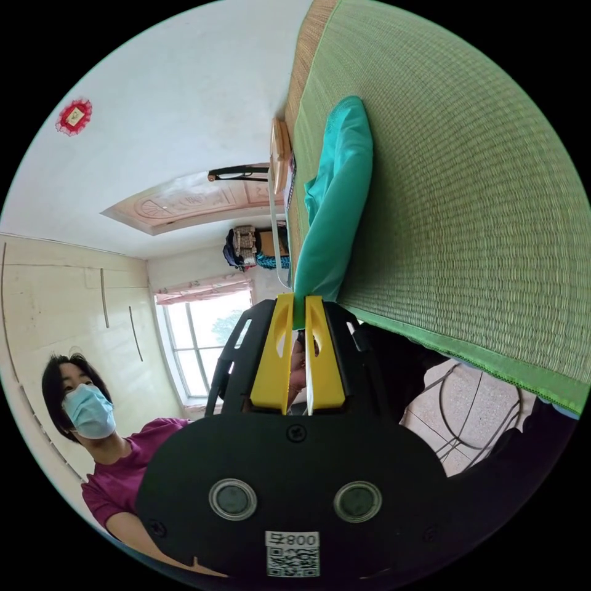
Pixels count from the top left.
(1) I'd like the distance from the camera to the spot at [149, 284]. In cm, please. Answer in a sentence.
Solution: The camera sees the spot at [149, 284] at a depth of 337.2 cm.
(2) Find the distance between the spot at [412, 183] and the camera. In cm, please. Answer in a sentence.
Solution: Along the camera's viewing axis, the spot at [412, 183] is 16.5 cm out.
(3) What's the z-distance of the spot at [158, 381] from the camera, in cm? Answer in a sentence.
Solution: The camera sees the spot at [158, 381] at a depth of 322.0 cm.
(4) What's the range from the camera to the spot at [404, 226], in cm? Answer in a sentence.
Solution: From the viewpoint of this photo, the spot at [404, 226] is 20.0 cm away.
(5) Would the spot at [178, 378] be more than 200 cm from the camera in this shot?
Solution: Yep.
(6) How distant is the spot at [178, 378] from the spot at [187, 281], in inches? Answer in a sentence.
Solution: As the crow flies, the spot at [187, 281] to the spot at [178, 378] is 112.6 in.
